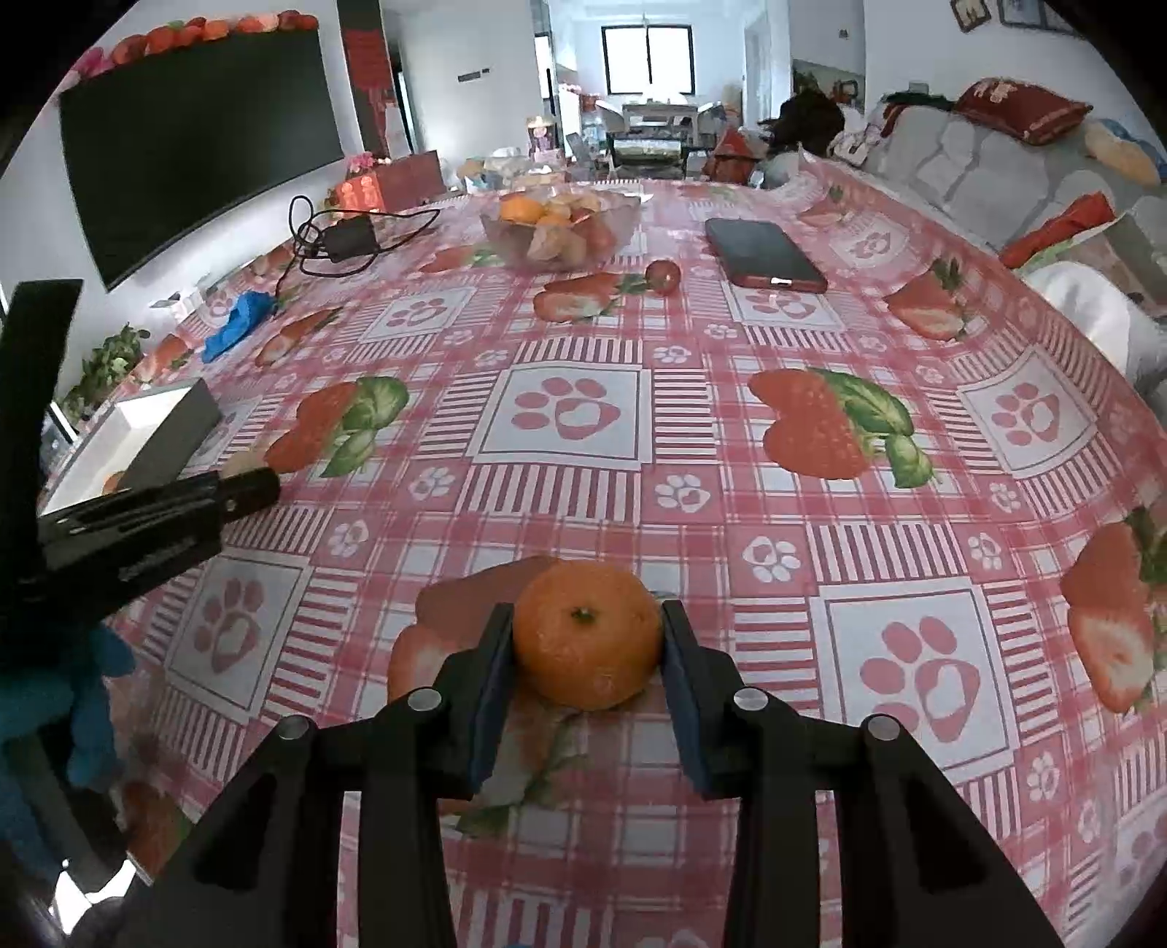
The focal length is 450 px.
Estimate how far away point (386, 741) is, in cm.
6.1
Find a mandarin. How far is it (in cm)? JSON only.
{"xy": [589, 636], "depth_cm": 9.5}
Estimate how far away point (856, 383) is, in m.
0.196
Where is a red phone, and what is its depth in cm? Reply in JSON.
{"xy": [755, 251], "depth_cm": 30.2}
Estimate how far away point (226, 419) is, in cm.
23.7
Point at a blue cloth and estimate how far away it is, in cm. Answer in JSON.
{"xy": [253, 308], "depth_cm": 34.5}
